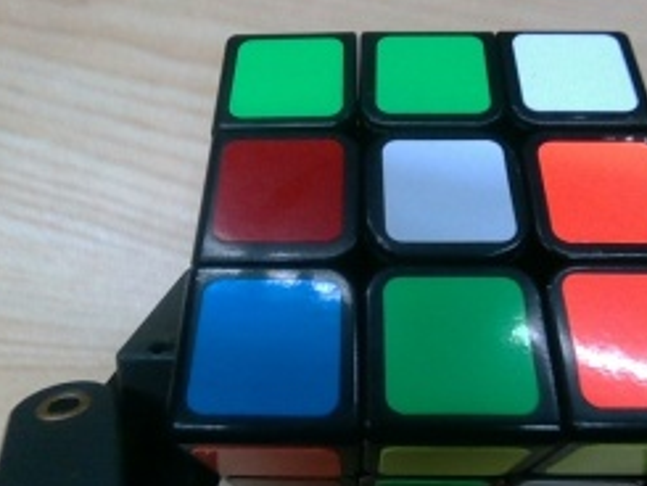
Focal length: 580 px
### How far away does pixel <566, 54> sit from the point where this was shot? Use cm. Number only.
7.0

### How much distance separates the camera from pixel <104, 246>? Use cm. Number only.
14.5

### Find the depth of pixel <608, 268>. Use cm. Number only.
5.7

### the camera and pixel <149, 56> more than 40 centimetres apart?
No.

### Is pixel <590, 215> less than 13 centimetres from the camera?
Yes.

